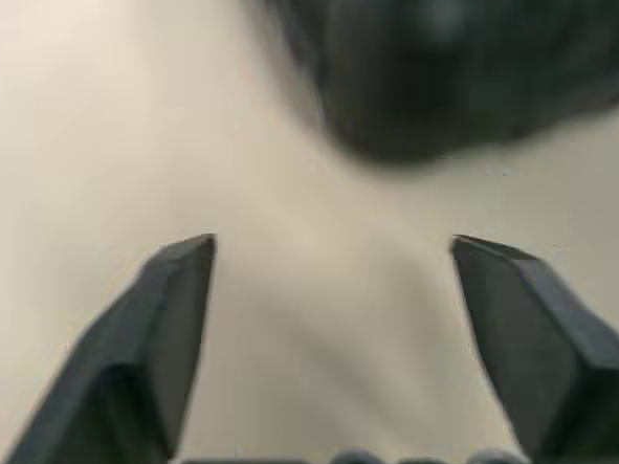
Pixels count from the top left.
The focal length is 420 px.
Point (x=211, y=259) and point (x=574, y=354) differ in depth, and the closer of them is point (x=574, y=354).
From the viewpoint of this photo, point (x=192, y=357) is 81 mm away.
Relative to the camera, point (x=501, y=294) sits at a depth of 80 mm.
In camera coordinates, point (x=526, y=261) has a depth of 76 mm.
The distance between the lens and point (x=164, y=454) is 69 mm.
